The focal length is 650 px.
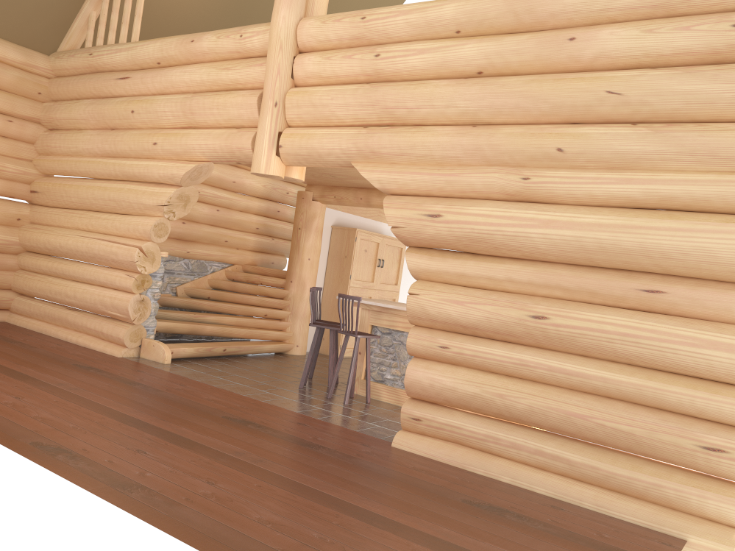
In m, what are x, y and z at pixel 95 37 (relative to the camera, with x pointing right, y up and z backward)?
(-4.54, 3.98, -10.87)

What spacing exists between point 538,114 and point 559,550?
3651 mm

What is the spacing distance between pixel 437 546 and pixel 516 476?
5.75ft

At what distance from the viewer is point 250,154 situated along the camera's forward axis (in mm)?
7874

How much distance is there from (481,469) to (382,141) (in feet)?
11.0

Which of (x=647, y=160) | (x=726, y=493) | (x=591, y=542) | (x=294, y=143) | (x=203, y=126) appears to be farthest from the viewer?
(x=203, y=126)

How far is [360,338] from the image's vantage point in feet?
26.5

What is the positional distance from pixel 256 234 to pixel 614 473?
869cm

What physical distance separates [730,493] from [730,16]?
12.0ft

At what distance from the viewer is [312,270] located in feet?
38.4

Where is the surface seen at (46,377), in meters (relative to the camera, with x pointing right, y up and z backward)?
(-3.50, -1.11, -7.12)

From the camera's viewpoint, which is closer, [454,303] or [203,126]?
[454,303]

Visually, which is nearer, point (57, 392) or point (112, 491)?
point (112, 491)

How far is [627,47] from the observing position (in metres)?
5.50

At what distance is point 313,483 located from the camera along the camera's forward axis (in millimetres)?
4893

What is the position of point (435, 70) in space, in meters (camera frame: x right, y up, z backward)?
(0.69, 2.07, -6.61)

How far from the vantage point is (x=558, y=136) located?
5.71 meters

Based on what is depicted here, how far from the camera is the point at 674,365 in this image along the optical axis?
5.06 metres

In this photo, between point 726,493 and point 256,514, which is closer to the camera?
point 256,514

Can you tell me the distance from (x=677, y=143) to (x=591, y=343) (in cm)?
173

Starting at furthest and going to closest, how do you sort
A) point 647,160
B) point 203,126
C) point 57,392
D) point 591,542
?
point 203,126 > point 57,392 > point 647,160 > point 591,542

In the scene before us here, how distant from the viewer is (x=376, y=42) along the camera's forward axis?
7.08 meters

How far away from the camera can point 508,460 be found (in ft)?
18.9
